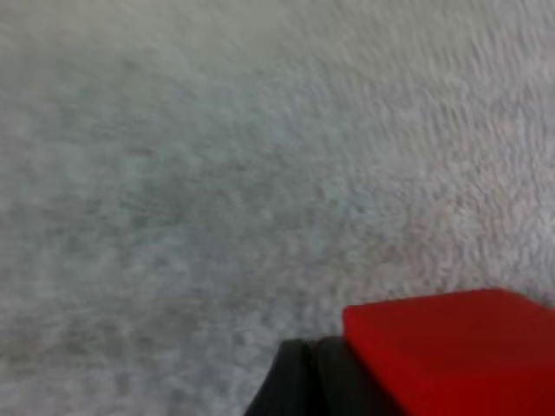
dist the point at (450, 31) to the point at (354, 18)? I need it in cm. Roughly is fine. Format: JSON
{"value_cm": 2}

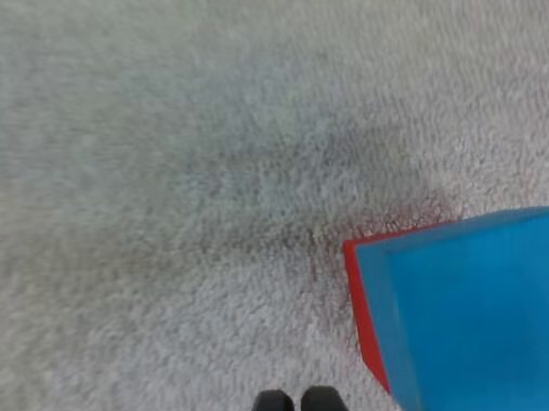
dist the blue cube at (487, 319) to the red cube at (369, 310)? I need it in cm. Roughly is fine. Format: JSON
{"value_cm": 5}

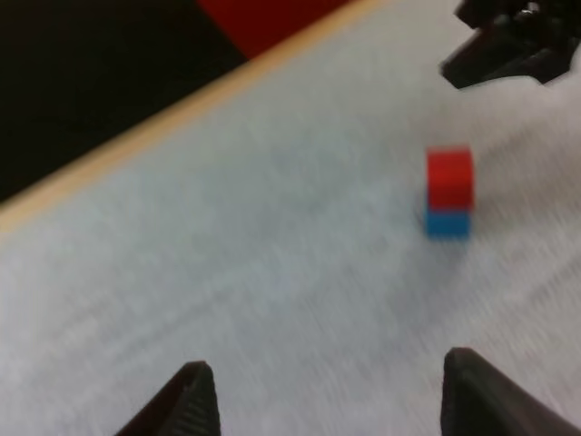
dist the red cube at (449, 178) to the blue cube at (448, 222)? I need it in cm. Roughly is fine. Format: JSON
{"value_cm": 5}

